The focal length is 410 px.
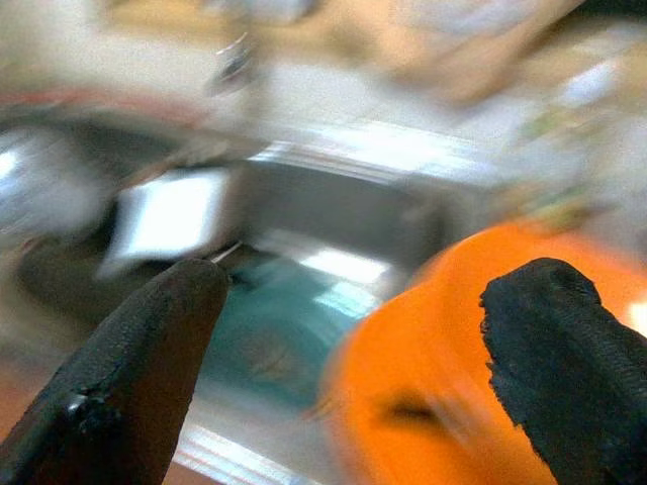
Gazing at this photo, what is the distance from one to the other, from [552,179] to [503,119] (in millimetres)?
148

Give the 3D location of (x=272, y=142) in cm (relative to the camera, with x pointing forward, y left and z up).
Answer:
(60.2, 7.4, 13.9)

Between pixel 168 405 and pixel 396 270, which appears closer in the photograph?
pixel 168 405

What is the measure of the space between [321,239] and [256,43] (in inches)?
12.30

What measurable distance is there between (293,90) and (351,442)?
0.534 meters

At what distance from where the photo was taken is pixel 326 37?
0.570m

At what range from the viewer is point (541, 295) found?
8.2 centimetres

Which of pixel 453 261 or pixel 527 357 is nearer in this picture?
pixel 527 357

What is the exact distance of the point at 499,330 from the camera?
0.093 m

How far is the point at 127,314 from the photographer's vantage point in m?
0.071

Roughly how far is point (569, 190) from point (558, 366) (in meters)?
0.391

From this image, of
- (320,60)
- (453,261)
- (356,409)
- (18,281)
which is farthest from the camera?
(320,60)

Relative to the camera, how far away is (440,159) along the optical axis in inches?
21.53

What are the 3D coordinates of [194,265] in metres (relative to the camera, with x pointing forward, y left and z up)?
(0.095, 0.030, -0.007)

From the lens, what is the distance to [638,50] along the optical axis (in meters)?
0.474

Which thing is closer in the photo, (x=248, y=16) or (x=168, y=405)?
(x=168, y=405)

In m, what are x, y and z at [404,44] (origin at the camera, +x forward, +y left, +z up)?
(0.513, -0.104, 0.243)

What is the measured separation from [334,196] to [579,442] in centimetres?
49.2

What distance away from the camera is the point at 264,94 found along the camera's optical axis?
63.3 cm

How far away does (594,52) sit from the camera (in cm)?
48.2

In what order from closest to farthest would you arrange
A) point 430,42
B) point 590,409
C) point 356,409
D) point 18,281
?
point 590,409 → point 356,409 → point 18,281 → point 430,42

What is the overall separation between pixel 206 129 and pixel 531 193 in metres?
0.469

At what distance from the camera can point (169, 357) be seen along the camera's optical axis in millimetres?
73
